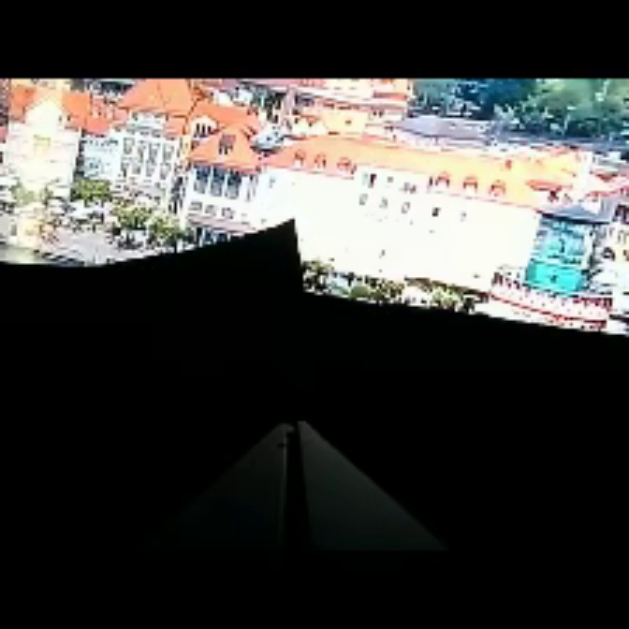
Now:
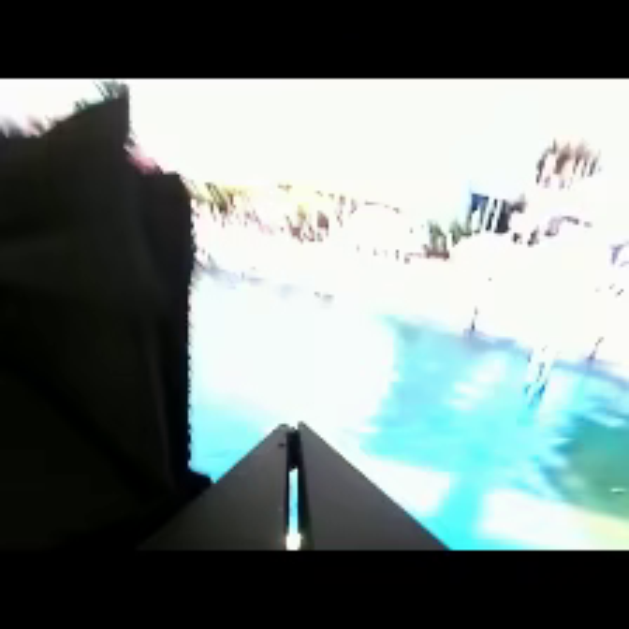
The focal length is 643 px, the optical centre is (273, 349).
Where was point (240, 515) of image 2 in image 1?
on the gripper
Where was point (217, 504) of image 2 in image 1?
on the gripper
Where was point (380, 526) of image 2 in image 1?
on the gripper
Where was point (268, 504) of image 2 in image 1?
on the gripper
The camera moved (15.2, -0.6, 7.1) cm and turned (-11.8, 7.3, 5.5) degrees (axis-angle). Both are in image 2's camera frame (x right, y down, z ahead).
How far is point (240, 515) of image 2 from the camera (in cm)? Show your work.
Match in image 1: it moves with the camera, so can't triangulate
Depth by eye ≈ 13.4 cm
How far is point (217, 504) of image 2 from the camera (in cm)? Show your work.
Match in image 1: it moves with the camera, so can't triangulate
Depth by eye ≈ 13.9 cm
